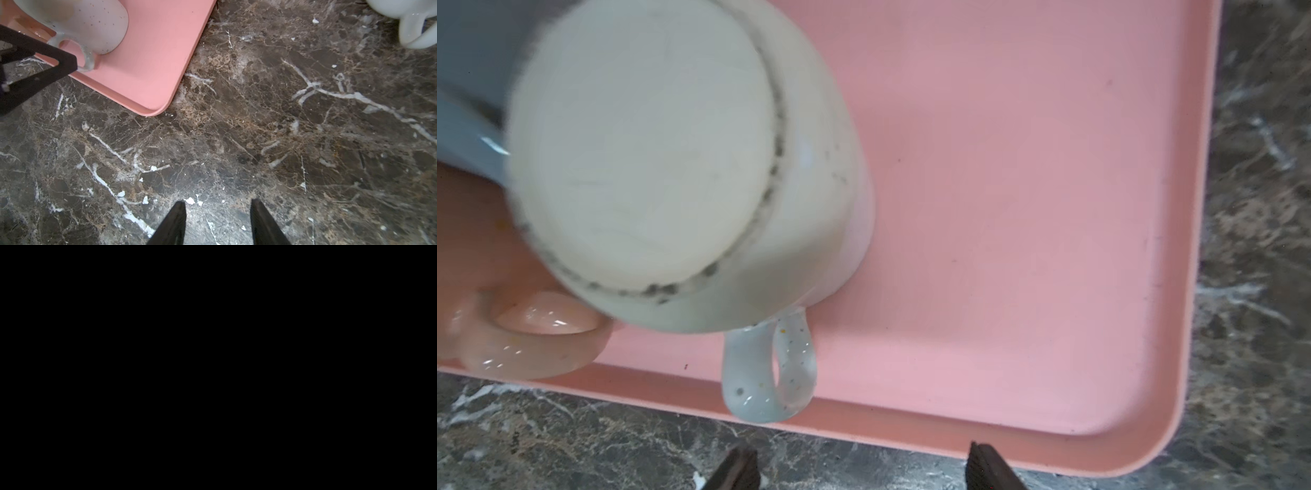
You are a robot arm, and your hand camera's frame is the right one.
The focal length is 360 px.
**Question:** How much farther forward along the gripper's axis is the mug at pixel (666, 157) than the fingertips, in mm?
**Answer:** 6 millimetres

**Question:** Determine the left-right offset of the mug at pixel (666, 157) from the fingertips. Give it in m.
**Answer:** Left 0.035 metres

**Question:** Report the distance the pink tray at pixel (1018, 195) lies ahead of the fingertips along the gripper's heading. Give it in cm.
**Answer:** 9.2 centimetres

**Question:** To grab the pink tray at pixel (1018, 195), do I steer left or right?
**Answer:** Right

